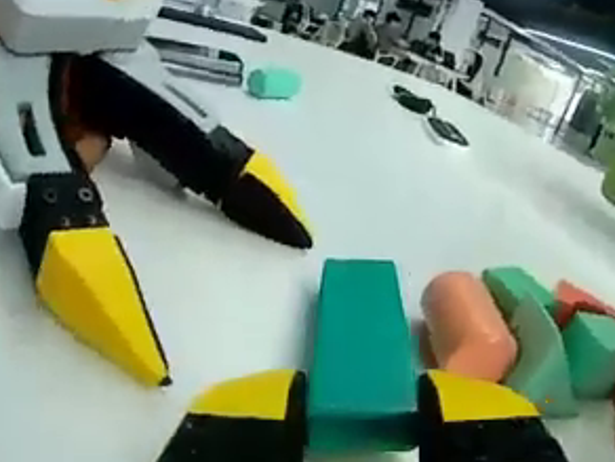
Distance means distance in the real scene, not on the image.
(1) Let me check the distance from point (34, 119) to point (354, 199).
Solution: 8.1 inches.
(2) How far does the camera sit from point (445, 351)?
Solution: 5.9 inches.
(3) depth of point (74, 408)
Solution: 3.9 inches.
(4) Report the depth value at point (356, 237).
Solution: 9.5 inches.
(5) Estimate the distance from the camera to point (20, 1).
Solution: 4.6 inches.
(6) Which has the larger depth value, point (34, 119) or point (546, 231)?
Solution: Point (546, 231).
